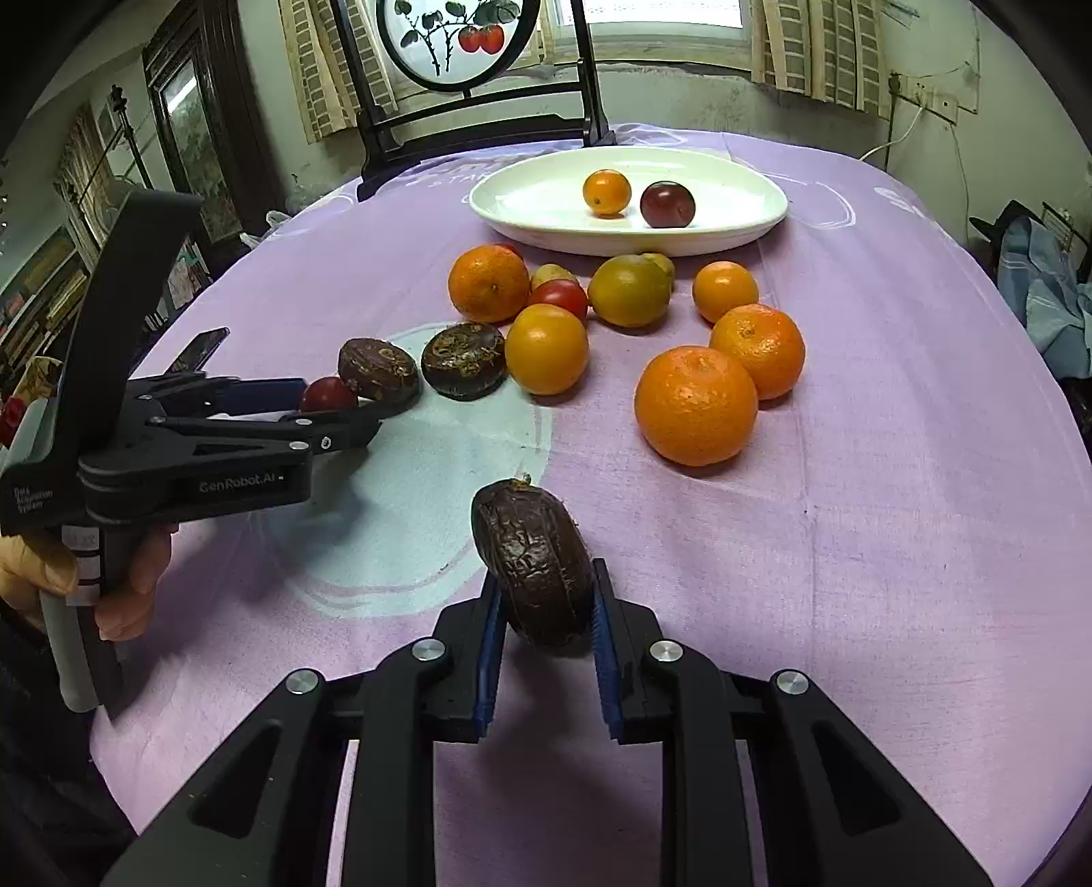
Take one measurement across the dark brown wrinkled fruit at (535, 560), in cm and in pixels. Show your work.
True size: about 2.2 cm
Edges: (496, 577), (582, 541)
Apparent size = sqrt((582 - 496)^2 + (577 - 541)^2) = 93 px
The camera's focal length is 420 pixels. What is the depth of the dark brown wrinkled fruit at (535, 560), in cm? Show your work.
Depth = focal length * true size / apparent size = 420 * 2.2 / 93 = 9.9 cm
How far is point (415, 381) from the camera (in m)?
0.194
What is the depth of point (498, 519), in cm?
9.6
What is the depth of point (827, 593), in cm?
11.4
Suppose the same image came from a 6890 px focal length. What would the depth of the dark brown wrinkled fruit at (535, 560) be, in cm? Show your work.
Depth = focal length * true size / apparent size = 6890 * 2.2 / 93 = 163.0 cm
